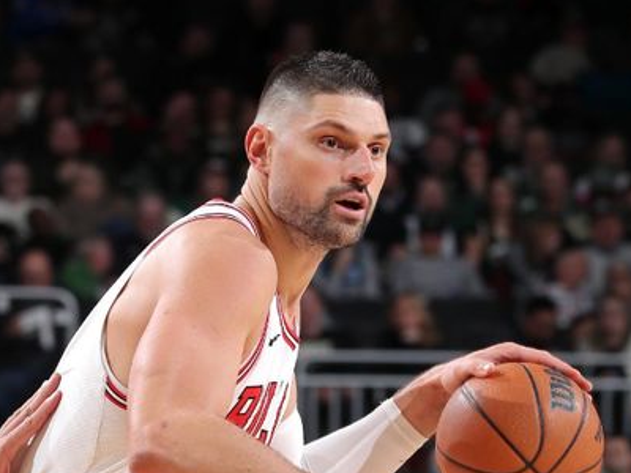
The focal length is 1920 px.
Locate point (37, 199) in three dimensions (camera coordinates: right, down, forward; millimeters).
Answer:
(-1761, -233, 12115)

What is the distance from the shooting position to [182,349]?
12.1 feet

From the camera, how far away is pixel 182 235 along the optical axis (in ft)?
13.1

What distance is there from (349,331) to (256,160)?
6.94 m

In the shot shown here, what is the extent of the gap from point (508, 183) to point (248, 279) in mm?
8784

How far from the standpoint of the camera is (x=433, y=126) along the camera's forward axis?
13382mm

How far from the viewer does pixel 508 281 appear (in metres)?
11.9

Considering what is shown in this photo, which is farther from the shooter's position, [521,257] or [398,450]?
[521,257]

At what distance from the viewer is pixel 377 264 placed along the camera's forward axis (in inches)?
476

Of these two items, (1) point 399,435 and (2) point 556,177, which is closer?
(1) point 399,435

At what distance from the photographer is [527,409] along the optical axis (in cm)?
429

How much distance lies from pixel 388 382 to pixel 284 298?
6303 millimetres

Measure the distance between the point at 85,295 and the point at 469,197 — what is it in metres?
2.75

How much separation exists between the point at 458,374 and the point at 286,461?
37.5 inches

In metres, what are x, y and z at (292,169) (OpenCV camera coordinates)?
(-0.05, -0.14, 4.16)

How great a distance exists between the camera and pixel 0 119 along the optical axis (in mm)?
13011

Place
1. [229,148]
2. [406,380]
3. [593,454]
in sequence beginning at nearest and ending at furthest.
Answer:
1. [593,454]
2. [406,380]
3. [229,148]

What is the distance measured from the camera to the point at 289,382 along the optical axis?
4342mm

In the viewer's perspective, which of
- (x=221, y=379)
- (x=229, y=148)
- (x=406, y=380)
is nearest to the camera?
(x=221, y=379)

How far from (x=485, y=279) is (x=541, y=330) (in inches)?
38.0

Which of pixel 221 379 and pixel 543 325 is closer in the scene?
pixel 221 379

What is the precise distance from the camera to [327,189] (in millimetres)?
4122

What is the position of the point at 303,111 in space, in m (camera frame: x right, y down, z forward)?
(-0.03, -0.27, 4.18)
